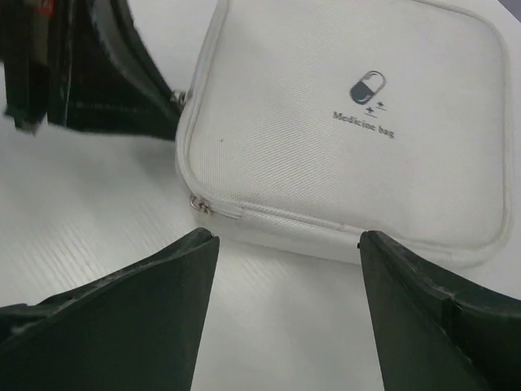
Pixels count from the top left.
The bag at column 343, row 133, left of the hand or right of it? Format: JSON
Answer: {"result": "right"}
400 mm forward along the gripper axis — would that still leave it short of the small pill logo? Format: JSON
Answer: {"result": false}
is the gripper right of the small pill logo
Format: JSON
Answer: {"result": false}
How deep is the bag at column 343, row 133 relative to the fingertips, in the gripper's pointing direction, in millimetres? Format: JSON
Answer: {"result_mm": 124}
